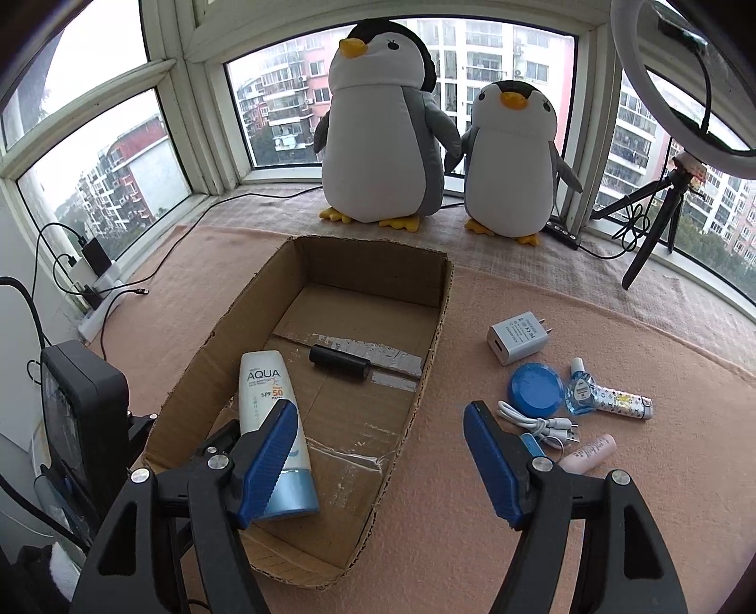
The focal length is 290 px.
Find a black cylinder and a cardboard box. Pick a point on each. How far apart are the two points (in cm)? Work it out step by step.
Black cylinder: pixel (345, 363), depth ≈ 23.6 cm
Cardboard box: pixel (371, 299), depth ≈ 29.4 cm
Gap across the image ≈ 6.1 cm
Depth gap = 29.4 - 23.6 = 5.8 cm
Distance = √(gap across the image² + depth gap²) = √(6.1² + 5.8²) = 8.4 cm
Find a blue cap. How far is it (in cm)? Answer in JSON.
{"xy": [536, 391], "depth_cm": 20.8}
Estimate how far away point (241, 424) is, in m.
0.197
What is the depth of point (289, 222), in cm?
42.6
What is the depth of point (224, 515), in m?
0.051
